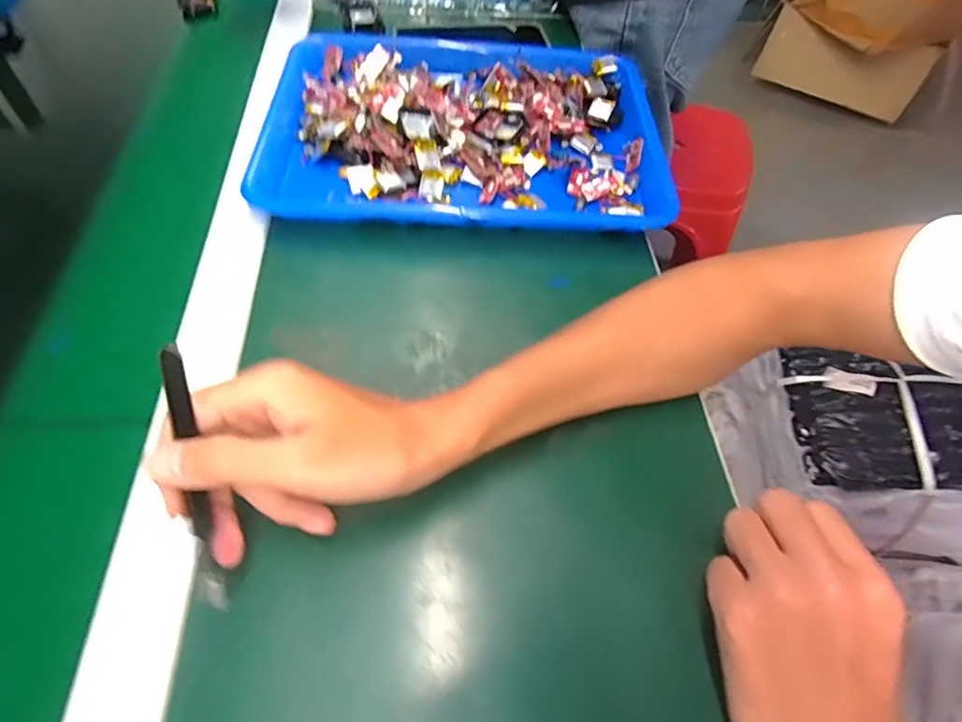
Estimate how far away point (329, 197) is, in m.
0.451
